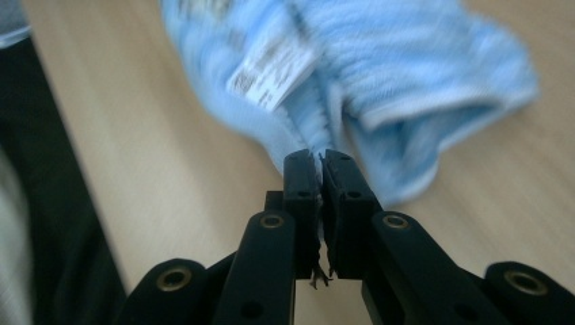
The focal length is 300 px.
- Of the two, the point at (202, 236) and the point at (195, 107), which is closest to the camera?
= point at (202, 236)
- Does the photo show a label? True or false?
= True.
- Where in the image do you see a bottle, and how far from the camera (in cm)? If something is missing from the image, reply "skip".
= skip
